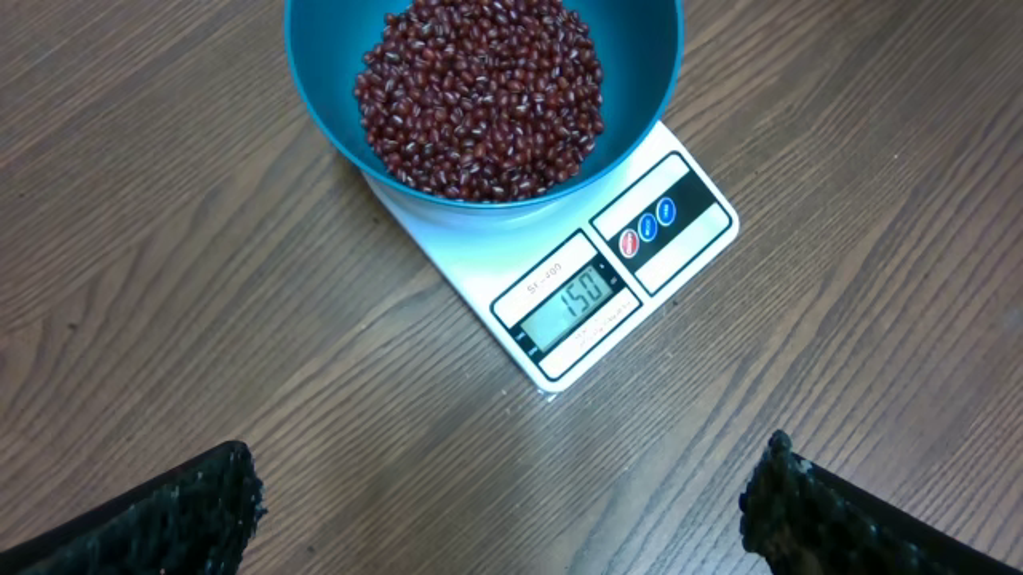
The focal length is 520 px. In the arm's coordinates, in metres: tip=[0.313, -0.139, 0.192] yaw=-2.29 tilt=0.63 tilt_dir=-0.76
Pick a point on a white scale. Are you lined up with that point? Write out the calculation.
White scale: at (566, 269)
Spot straight below the gripper: (500, 411)
Error right in the picture ~ 0.035 m
Error up in the picture ~ 0.078 m
Picture right, in the arm's axes = (cos(yaw), sin(yaw)) = (cos(-2.29), sin(-2.29)) = (-0.659, -0.752)
Picture up, in the arm's axes = (-sin(yaw), cos(yaw)) = (0.752, -0.659)
Move = error right * picture right + error up * picture up = 0.035 * (-0.659, -0.752) + 0.078 * (0.752, -0.659) = (0.036, -0.078) m
Target = tip + move = (0.313, -0.139) + (0.036, -0.078) = (0.349, -0.217) m
Length of the move = sqrt(0.036**2 + (-0.078)**2) = 0.086 m
Lined up (within 0.02 m)? 0.086 >= 0.02, so no
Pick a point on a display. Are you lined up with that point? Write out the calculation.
Display: at (577, 301)
Spot straight below the gripper: (500, 411)
Error right in the picture ~ 0.042 m
Error up in the picture ~ 0.060 m
Picture right, in the arm's axes = (cos(yaw), sin(yaw)) = (cos(-2.29), sin(-2.29)) = (-0.659, -0.752)
Picture up, in the arm's axes = (-sin(yaw), cos(yaw)) = (0.752, -0.659)
Move = error right * picture right + error up * picture up = 0.042 * (-0.659, -0.752) + 0.060 * (0.752, -0.659) = (0.017, -0.071) m
Target = tip + move = (0.313, -0.139) + (0.017, -0.071) = (0.330, -0.210) m
Length of the move = sqrt(0.017**2 + (-0.071)**2) = 0.073 m
Lined up (within 0.02 m)? 0.073 >= 0.02, so no
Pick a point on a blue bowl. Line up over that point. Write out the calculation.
Blue bowl: at (331, 26)
Spot straight below the gripper: (500, 411)
Error right in the picture ~ -0.082 m
Error up in the picture ~ 0.180 m
Picture right, in the arm's axes = (cos(yaw), sin(yaw)) = (cos(-2.29), sin(-2.29)) = (-0.659, -0.752)
Picture up, in the arm's axes = (-sin(yaw), cos(yaw)) = (0.752, -0.659)
Move = error right * picture right + error up * picture up = -0.082 * (-0.659, -0.752) + 0.180 * (0.752, -0.659) = (0.189, -0.057) m
Target = tip + move = (0.313, -0.139) + (0.189, -0.057) = (0.502, -0.196) m
Length of the move = sqrt(0.189**2 + (-0.057)**2) = 0.197 m
Lined up before the move (within 0.02 m)? 0.197 >= 0.02, so no
